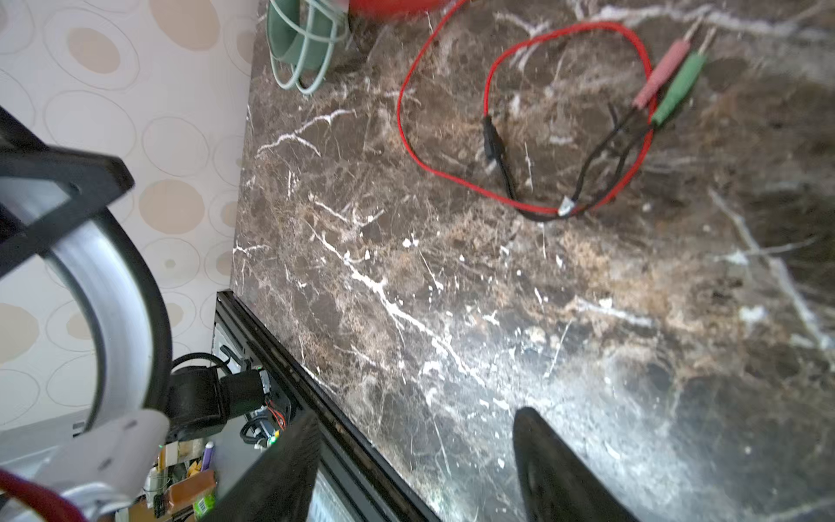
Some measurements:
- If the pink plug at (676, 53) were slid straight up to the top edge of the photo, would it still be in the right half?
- yes
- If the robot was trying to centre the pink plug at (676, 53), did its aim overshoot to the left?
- yes
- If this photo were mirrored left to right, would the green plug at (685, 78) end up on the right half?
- no
